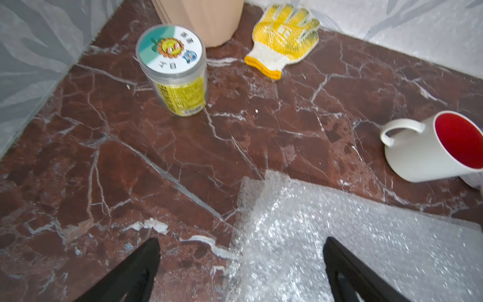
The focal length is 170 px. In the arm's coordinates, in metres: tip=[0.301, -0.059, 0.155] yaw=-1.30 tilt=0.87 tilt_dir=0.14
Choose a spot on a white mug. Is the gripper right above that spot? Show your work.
White mug: pixel (423, 162)
Going straight down, the gripper lands at: (223, 233)
Offset right in the image ~ 0.285 m
Offset up in the image ~ 0.087 m
Image right, in the arm's axes = (cos(yaw), sin(yaw)) = (cos(-1.30), sin(-1.30)) = (0.267, -0.964)
Image up, in the arm's axes = (-sin(yaw), cos(yaw)) = (0.964, 0.267)
Move = offset right * image right + offset up * image up = 0.285 * (0.267, -0.964) + 0.087 * (0.964, 0.267) = (0.160, -0.252) m
Goal = tip + move = (0.301, -0.059) + (0.160, -0.252) = (0.461, -0.311) m
Length of the move = sqrt(0.160**2 + (-0.252)**2) = 0.299 m
Lined up (within 0.02 m)? 0.299 >= 0.02, so no
